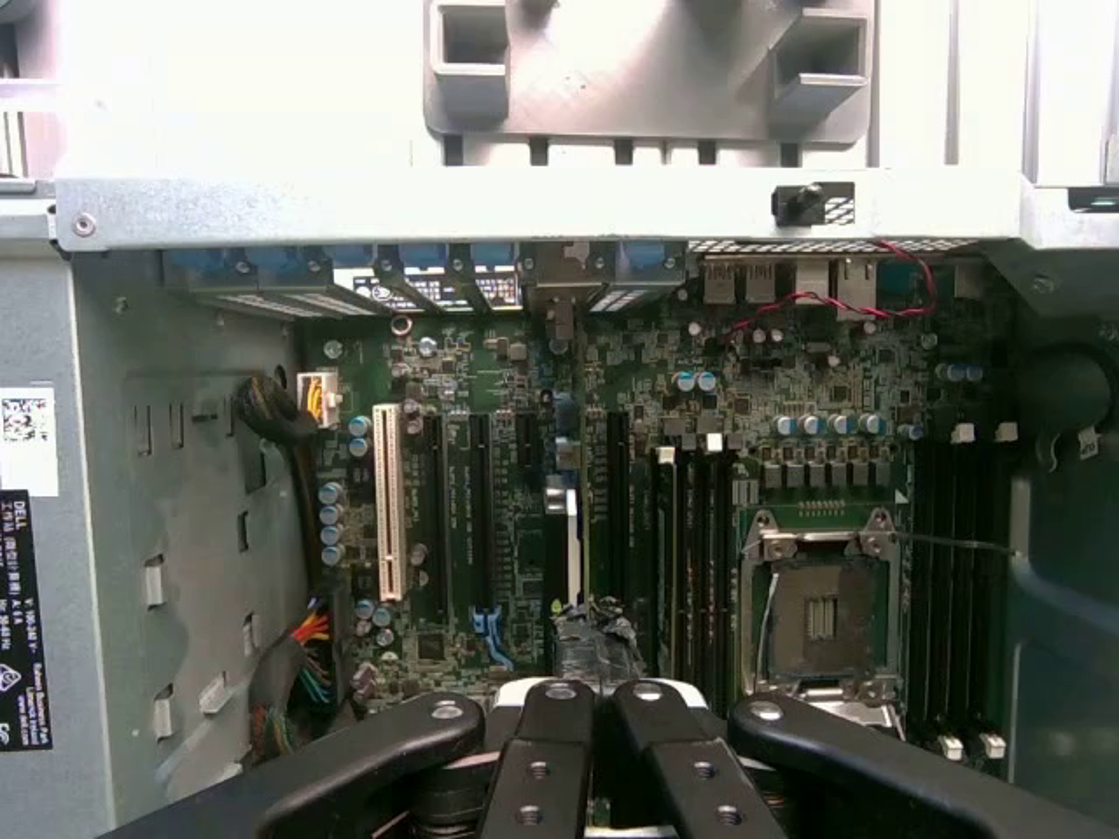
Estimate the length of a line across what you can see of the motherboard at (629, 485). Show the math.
Actual span ~ 27.7 cm
Endpoints: (319, 492), (915, 480)
Apparent span = sqrt((915 - 319)**2 + (492 - 480)**2) = 596 px
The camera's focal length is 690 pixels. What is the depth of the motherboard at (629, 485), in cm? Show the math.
Distance = focal length * actual span / apparent span = 690 * 27.7 / 596 = 32.1 cm
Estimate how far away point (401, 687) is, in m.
0.322
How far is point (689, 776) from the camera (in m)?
0.083
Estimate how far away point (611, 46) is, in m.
0.318
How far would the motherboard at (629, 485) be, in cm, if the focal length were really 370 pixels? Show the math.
Distance = focal length * actual span / apparent span = 370 * 27.7 / 596 = 17.2 cm
